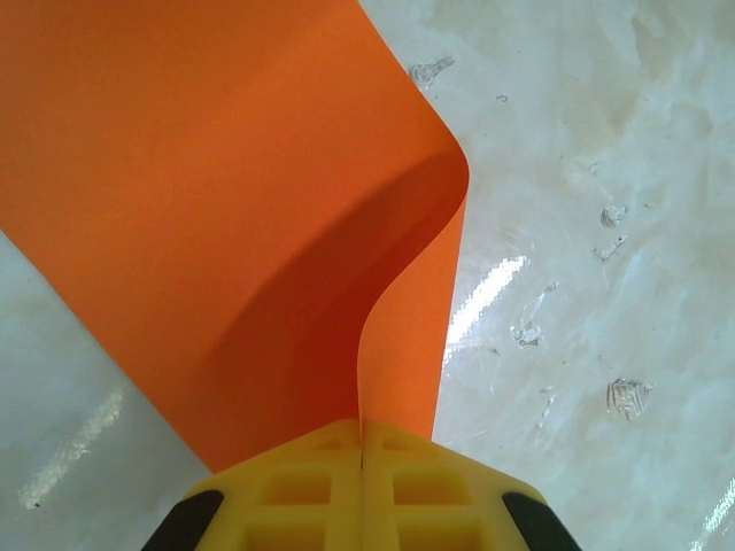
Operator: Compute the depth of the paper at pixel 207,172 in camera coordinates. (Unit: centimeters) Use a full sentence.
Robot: The paper at pixel 207,172 lies at roughly 10.6 centimeters from the camera.
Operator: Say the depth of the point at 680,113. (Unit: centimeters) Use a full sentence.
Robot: Relative to the camera, the point at 680,113 sits at a depth of 14.4 centimeters.
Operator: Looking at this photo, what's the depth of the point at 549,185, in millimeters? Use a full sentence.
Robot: The point at 549,185 is at a depth of 132 millimeters.
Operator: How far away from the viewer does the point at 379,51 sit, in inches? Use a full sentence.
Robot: The point at 379,51 appears at a camera distance of 4.6 inches.
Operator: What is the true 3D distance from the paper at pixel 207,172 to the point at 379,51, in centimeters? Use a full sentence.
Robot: The 3D distance between the paper at pixel 207,172 and the point at 379,51 comes to 5.4 centimeters.
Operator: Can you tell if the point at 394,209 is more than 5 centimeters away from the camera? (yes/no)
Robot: yes
